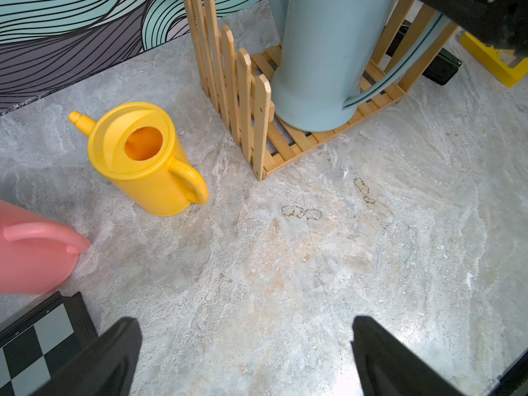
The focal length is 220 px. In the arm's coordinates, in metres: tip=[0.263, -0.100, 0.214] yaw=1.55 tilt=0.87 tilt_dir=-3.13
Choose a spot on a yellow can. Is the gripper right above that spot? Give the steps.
Yellow can: at (144, 171)
Going straight down, the gripper lands at: (252, 309)
Error right in the image ≈ -0.107 m
Error up in the image ≈ 0.123 m
Image right, in the arm's axes = (cos(yaw), sin(yaw)) = (cos(1.55), sin(1.55)) = (0.021, 1.000)
Image up, in the arm's axes = (-sin(yaw), cos(yaw)) = (-1.000, 0.021)
Move = error right × image right + error up × image up = -0.107 × (0.021, 1.000) + 0.123 × (-1.000, 0.021) = (-0.125, -0.104) m
Goal = tip + move = (0.263, -0.100) + (-0.125, -0.104) = (0.138, -0.204) m
Length of the move = √((-0.125)² + (-0.104)²) = 0.163 m
Lined up (within 0.02 m)? 0.163 ≥ 0.02, so no
